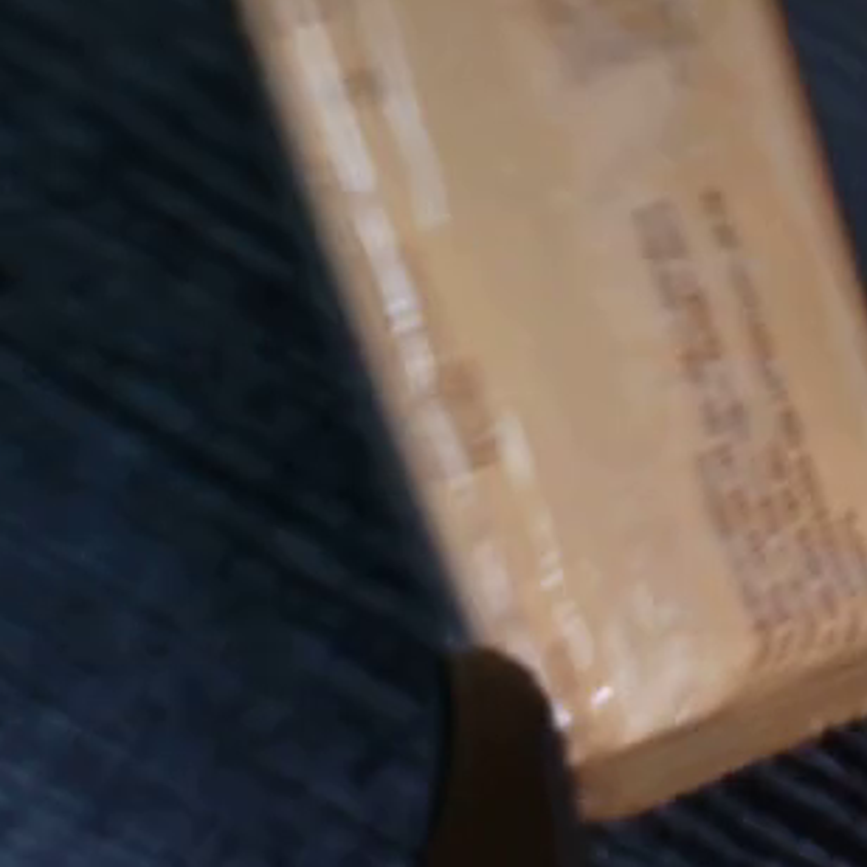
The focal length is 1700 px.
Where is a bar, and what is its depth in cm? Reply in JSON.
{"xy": [570, 167], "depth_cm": 19.7}
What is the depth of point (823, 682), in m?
0.206
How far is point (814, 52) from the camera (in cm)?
20.2
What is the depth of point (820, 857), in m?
0.208
